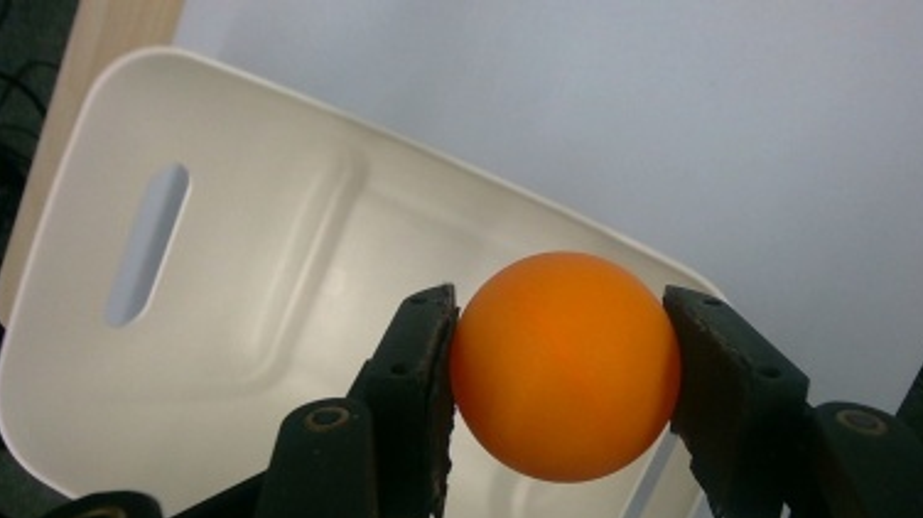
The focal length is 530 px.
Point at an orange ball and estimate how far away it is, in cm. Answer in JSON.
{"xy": [565, 349], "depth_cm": 8.4}
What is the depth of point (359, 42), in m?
0.33
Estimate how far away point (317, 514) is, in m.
0.05
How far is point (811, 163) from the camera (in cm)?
29.4
